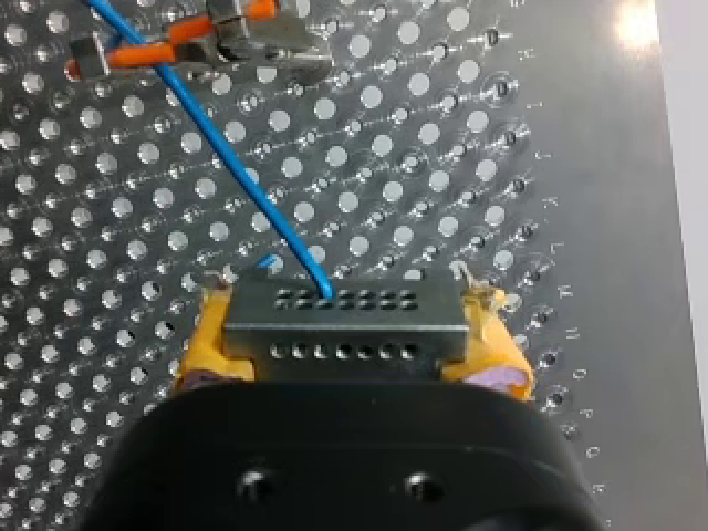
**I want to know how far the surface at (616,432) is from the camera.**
310 mm

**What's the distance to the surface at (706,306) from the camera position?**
298 mm

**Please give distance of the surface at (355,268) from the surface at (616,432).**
143 mm

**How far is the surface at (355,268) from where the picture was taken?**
299 mm

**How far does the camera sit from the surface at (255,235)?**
298 mm

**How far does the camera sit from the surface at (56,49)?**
283 mm

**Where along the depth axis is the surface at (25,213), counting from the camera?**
305 mm

